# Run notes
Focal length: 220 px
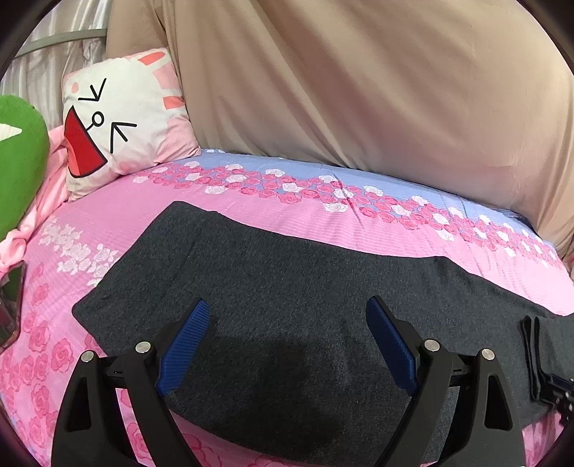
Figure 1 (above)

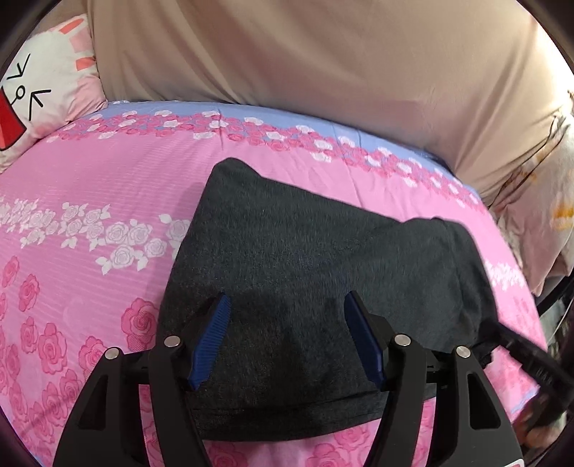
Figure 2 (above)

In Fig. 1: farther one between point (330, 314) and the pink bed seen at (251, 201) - the pink bed seen at (251, 201)
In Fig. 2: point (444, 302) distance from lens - 15.5 cm
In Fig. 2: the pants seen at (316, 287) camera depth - 14.1 cm
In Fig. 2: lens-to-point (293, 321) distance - 12.4 cm
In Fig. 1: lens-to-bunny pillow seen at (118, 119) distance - 30.8 cm
